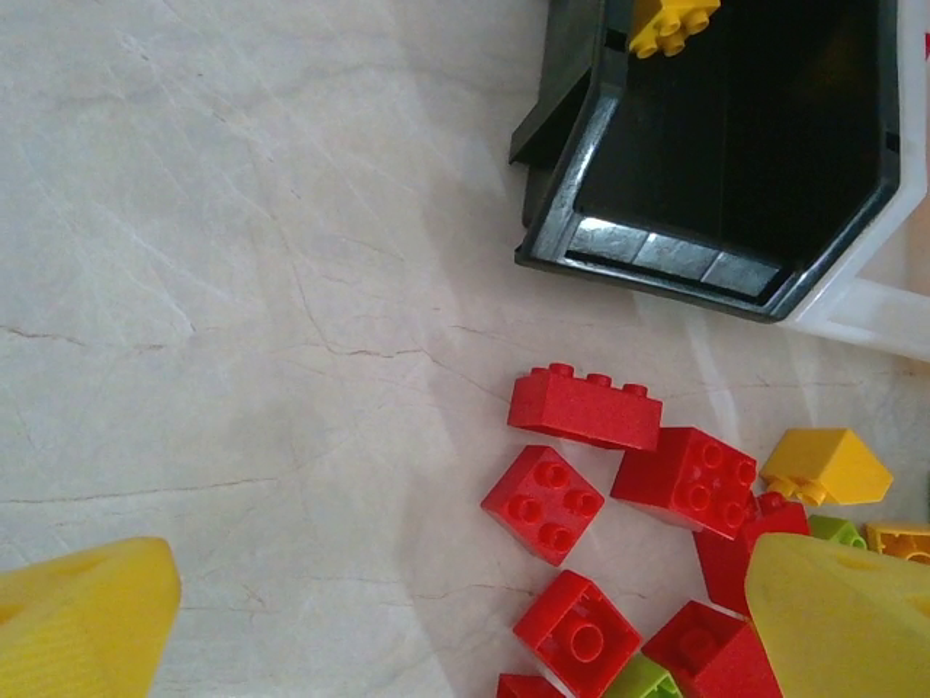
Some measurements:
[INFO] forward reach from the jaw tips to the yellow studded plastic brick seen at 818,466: 12 centimetres
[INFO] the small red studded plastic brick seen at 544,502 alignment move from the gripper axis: right by 3 centimetres, down by 7 centimetres
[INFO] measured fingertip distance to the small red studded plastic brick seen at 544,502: 12 centimetres
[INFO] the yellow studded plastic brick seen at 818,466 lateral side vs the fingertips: right
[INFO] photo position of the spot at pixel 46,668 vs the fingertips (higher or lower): lower
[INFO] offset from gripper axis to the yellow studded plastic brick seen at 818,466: right by 15 centimetres, down by 7 centimetres
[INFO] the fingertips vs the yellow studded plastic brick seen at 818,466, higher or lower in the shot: lower
